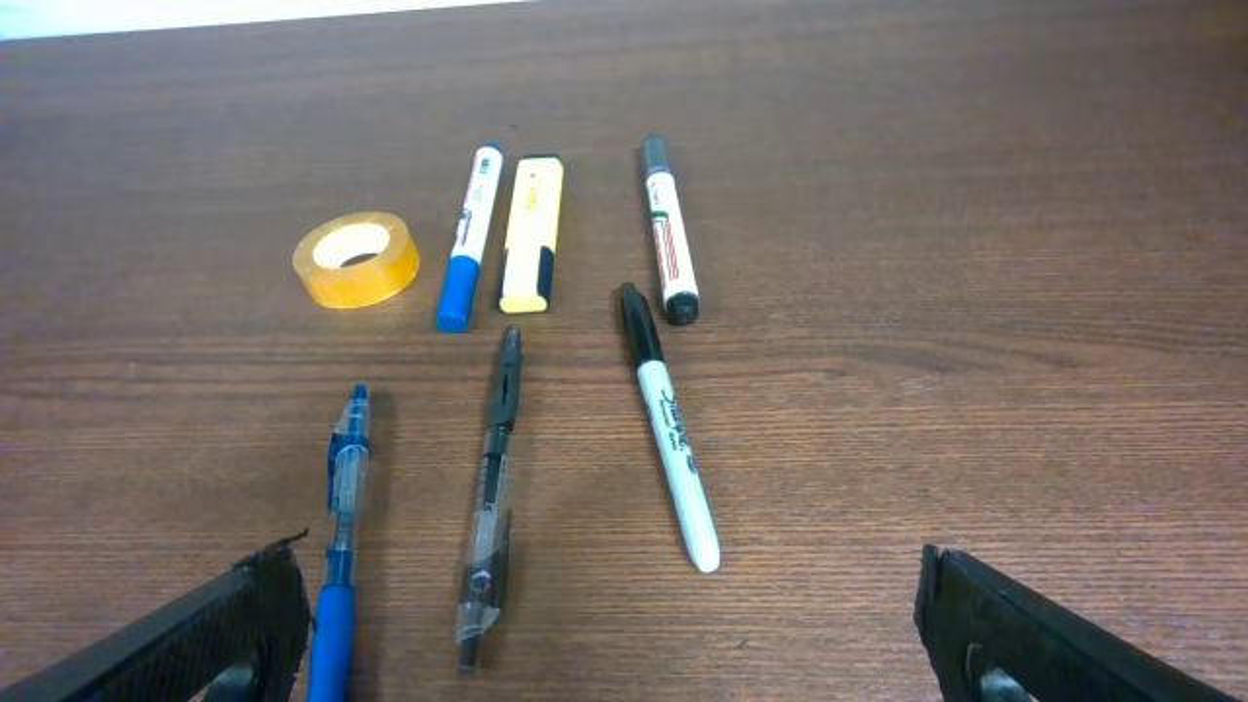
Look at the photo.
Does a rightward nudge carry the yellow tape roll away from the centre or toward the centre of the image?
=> toward the centre
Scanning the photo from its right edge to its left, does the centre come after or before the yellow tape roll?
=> before
